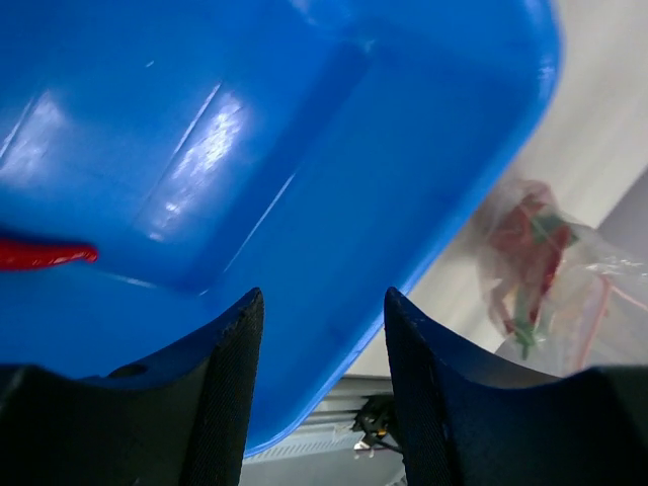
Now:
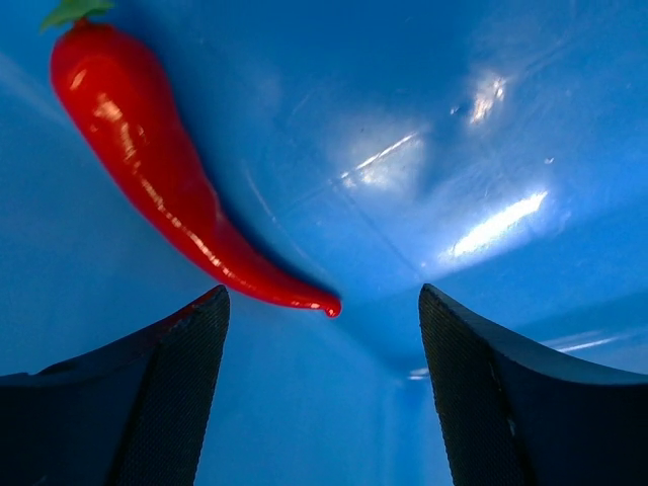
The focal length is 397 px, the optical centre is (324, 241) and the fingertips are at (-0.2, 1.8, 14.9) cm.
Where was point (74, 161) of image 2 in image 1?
out of view
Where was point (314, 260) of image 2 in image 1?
[43, 224]
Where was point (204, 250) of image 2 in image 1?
out of view
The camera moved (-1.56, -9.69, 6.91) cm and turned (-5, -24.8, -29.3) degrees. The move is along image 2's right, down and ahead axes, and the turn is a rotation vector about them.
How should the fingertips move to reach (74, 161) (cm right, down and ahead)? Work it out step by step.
Match in image 1: out of view, so can't triangulate
Estimated depth ~ 15.5 cm
Right of the camera = (x - centre x) * depth / focal length = (74 - 324) * 15.5 / 397 = -9.8 cm
Down from the camera = (y - centre y) * depth / focal length = (161 - 241) * 15.5 / 397 = -3.1 cm
From the fingertips = (right, down, depth) - fingertips = (-9.8, -3.1, 15.5) - (-0.2, 1.8, 14.9) = (-9.6, -4.9, 0.6) cm
Between the fingers? no
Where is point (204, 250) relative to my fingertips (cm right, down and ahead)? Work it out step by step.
Match in image 1: out of view, so can't triangulate
Estimated depth ~ 16.3 cm
Right of the camera = (x - centre x) * depth / focal length = (204 - 324) * 16.3 / 397 = -4.9 cm
Down from the camera = (y - centre y) * depth / focal length = (250 - 241) * 16.3 / 397 = 0.4 cm
From the fingertips = (right, down, depth) - fingertips = (-4.9, 0.4, 16.3) - (-0.2, 1.8, 14.9) = (-4.7, -1.4, 1.4) cm
Between the fingers? no
